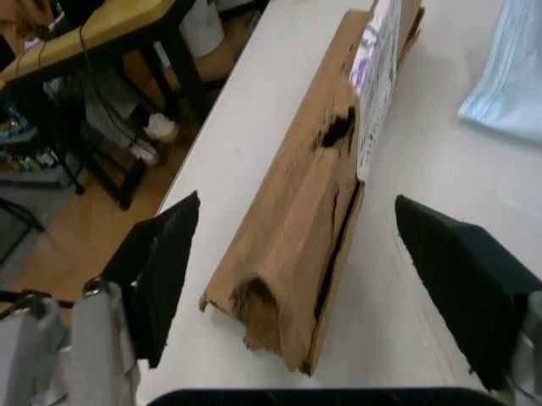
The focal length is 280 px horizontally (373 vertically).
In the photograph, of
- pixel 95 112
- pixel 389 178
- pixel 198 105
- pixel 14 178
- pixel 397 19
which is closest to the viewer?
pixel 397 19

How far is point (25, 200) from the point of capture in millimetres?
2296

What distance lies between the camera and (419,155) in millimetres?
179

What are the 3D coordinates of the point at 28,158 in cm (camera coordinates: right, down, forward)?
(-193.9, -27.6, 217.4)

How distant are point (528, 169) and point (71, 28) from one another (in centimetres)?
143.0

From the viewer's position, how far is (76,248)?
1.687 m

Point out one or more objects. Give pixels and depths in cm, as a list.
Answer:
- pale blue mask (508, 76): 18.3 cm
- strip (305, 220): 9.3 cm

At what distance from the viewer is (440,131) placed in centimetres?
18.2

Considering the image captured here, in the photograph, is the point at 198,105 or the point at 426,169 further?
the point at 198,105

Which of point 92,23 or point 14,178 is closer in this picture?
point 92,23

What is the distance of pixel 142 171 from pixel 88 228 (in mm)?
435

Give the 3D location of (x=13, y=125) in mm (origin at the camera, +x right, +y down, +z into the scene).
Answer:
(-1911, -442, 2024)

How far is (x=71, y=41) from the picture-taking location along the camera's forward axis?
38.85 inches

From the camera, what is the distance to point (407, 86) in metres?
0.214

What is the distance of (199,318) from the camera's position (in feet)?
0.586

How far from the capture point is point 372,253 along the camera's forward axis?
0.518 ft

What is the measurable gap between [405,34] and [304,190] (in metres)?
0.139

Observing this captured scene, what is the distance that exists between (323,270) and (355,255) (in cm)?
5.1
